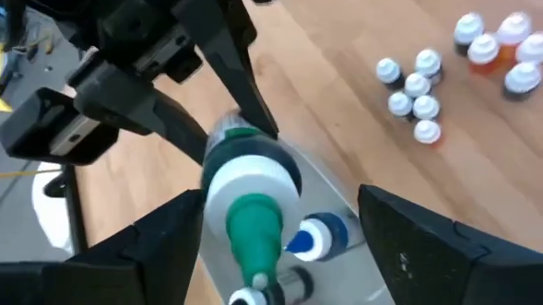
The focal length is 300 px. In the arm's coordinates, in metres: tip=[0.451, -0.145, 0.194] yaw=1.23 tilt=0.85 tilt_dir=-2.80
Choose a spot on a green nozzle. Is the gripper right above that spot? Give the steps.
Green nozzle: pixel (254, 216)
Going straight down, the gripper lands at: (278, 194)
Offset right in the picture ~ 0.013 m, ignoring height (the point only appears left of the landing spot because of the viewpoint)
Offset up in the picture ~ -0.008 m
Picture right, in the arm's axes = (cos(yaw), sin(yaw)) = (cos(1.23), sin(1.23)) = (0.334, 0.942)
Picture up, in the arm's axes = (-sin(yaw), cos(yaw)) = (-0.942, 0.334)
Move = offset right * picture right + offset up * picture up = 0.013 * (0.334, 0.942) + (-0.008) * (-0.942, 0.334) = (0.012, 0.010) m
Target = tip + move = (0.451, -0.145) + (0.012, 0.010) = (0.463, -0.135) m
Distance to move = sqrt(0.012**2 + 0.010**2) = 0.016 m
Lined up (within 0.02 m)? 0.016 < 0.02, so yes
